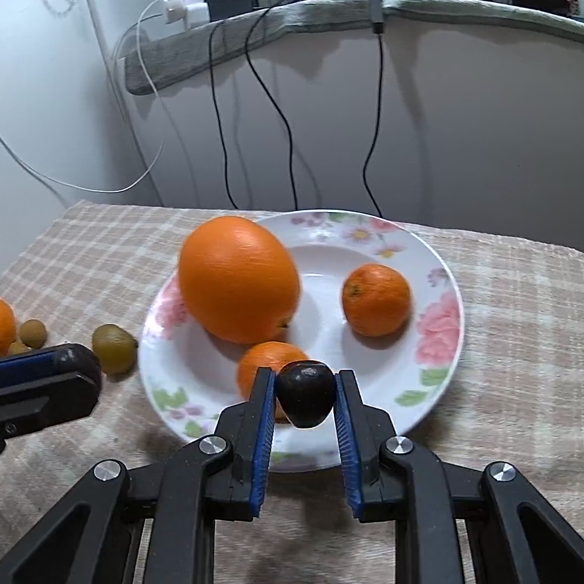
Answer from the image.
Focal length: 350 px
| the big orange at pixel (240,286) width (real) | 2.8 in |
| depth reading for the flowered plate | 7.0 in |
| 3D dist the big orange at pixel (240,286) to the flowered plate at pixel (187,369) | 2.3 in |
